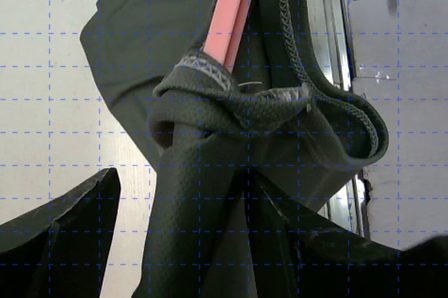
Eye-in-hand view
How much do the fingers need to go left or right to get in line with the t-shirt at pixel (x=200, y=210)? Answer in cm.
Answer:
0.8 cm to the right
